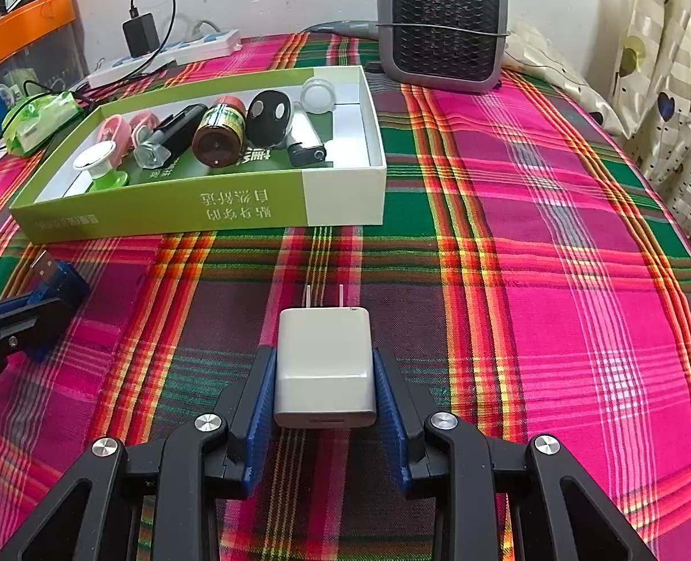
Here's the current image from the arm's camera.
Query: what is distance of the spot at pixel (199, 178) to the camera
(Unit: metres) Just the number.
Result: 0.144
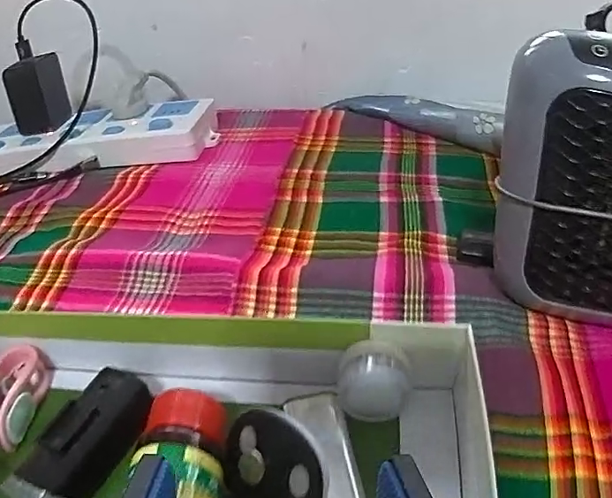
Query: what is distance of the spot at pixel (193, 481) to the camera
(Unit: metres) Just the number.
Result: 0.150
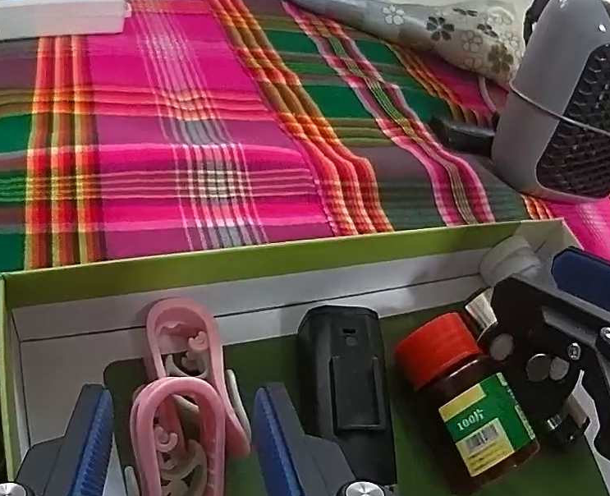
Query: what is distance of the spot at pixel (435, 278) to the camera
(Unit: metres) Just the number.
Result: 0.206
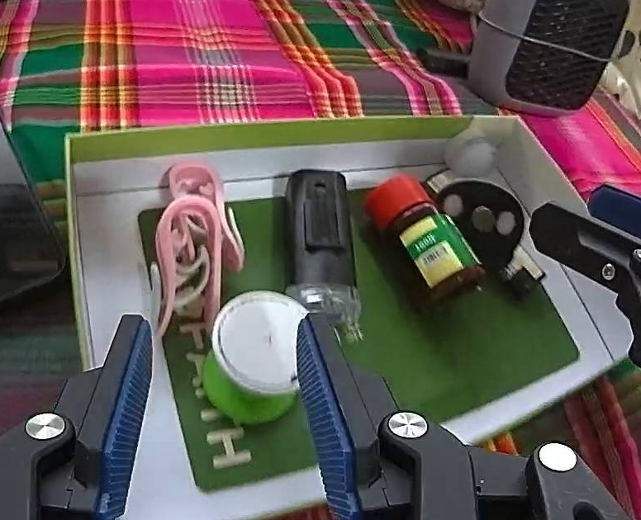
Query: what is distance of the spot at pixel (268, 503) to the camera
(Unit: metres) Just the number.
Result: 0.152
